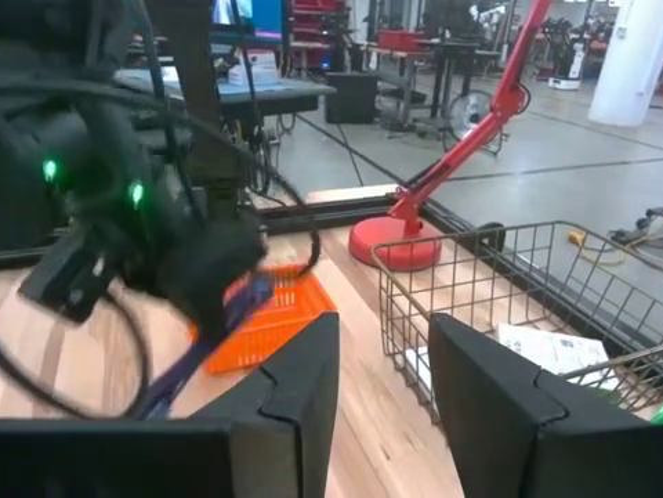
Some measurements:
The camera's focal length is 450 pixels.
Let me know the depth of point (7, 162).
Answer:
20.0cm
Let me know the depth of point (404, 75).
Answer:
515.9cm
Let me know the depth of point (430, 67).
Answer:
514.5cm
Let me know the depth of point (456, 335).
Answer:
8.9cm
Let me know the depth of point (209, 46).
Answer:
51.9cm
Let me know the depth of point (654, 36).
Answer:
430.2cm
